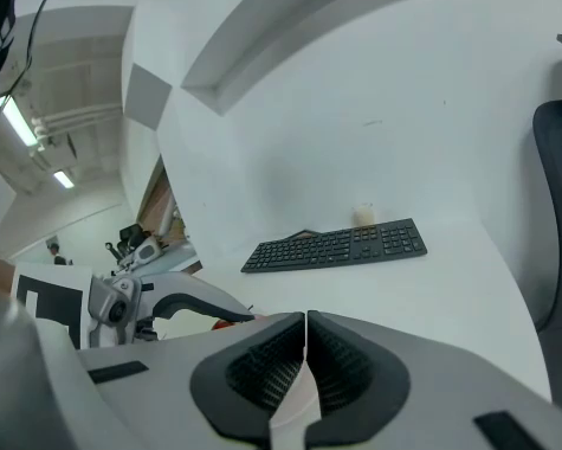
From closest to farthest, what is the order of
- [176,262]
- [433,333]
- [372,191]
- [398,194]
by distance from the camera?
[433,333] → [398,194] → [372,191] → [176,262]

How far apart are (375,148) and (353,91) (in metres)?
0.164

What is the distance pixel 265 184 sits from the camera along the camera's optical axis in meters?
0.717

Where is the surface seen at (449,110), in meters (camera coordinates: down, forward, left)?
(-0.254, 0.248, -0.359)

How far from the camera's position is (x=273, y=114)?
56.4 cm

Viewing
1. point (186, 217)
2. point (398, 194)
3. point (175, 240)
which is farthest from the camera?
point (175, 240)

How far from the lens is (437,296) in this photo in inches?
7.37

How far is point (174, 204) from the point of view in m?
1.395

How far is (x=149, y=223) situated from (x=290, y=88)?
13.771 feet

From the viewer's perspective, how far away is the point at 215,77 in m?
0.645

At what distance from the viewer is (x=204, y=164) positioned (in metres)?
0.714

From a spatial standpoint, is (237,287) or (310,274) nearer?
(310,274)

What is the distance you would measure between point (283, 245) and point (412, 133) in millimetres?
449

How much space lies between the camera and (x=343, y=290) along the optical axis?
0.961ft

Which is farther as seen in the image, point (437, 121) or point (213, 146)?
point (213, 146)

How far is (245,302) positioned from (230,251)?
1.336 feet

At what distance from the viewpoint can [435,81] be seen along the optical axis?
239 mm

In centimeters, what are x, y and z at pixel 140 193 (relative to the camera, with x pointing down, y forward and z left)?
(-49.1, 251.9, 228.0)

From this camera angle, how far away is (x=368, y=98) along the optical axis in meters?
0.358

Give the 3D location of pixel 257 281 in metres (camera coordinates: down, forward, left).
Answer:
(0.142, 0.441, 0.061)

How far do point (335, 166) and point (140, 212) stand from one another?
4.906m

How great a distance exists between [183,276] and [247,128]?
2.209ft
